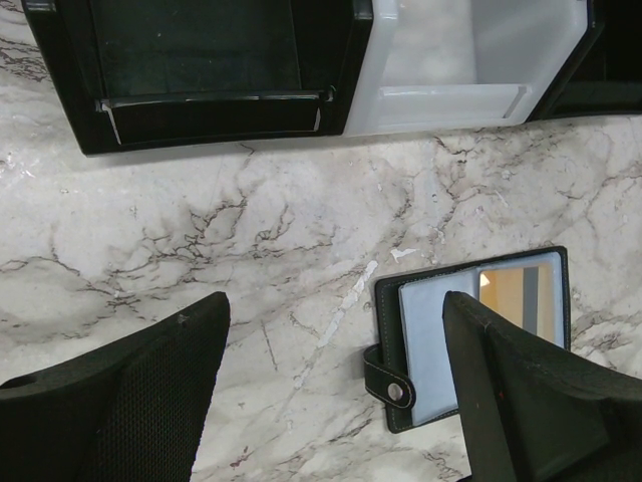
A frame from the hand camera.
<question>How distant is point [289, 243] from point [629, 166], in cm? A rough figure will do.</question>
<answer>29 centimeters.</answer>
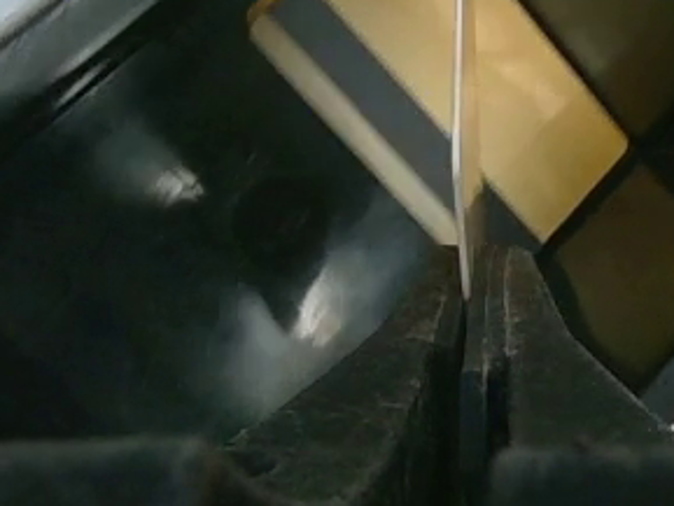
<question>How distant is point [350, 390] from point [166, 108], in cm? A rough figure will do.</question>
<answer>14 centimeters.</answer>
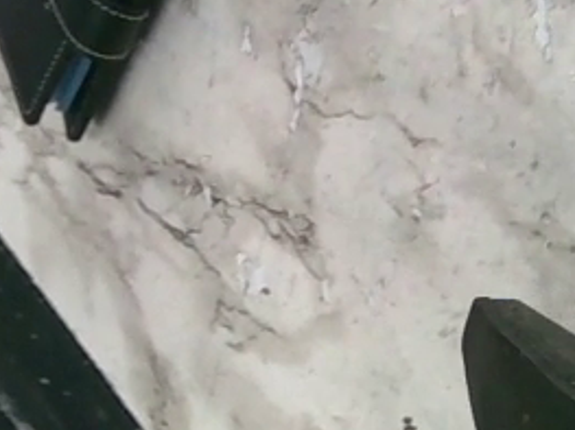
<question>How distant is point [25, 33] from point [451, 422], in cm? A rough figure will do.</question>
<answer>19 centimeters.</answer>
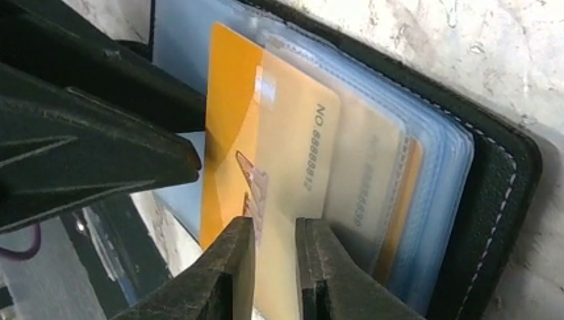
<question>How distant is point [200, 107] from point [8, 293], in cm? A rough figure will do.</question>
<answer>72 centimeters.</answer>
